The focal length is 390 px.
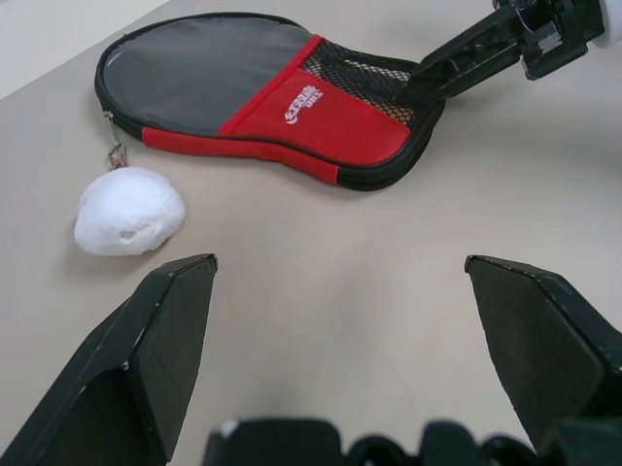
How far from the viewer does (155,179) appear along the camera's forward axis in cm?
21.8

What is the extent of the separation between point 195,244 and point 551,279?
0.19 meters

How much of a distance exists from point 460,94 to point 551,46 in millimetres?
84

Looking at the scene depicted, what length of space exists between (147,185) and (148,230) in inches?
1.06

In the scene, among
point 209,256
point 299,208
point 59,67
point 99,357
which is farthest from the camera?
point 59,67

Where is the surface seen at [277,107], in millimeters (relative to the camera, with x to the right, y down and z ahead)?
(-23, -86, 258)

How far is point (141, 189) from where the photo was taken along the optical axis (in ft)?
0.67

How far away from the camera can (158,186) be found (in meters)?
0.21

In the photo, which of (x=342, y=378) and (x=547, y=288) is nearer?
(x=547, y=288)

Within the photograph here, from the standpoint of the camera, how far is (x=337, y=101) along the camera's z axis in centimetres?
25.4

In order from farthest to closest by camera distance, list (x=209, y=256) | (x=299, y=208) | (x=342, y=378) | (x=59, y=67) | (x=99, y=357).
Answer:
1. (x=59, y=67)
2. (x=299, y=208)
3. (x=342, y=378)
4. (x=209, y=256)
5. (x=99, y=357)

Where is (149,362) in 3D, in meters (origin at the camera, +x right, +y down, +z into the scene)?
(-0.027, 0.021, 0.063)

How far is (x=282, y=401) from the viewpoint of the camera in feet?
0.55

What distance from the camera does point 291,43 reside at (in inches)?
12.40

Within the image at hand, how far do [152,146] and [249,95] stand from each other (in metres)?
0.08

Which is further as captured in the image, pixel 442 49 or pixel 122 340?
pixel 442 49

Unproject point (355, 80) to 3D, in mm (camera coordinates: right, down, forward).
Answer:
(31, -111, 272)

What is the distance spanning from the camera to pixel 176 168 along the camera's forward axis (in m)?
0.26

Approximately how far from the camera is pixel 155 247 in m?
0.21

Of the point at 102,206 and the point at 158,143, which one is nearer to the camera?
the point at 102,206

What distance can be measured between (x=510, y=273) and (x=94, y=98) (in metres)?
0.34

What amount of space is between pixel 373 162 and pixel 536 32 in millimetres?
110

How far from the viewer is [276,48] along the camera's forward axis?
0.31 meters
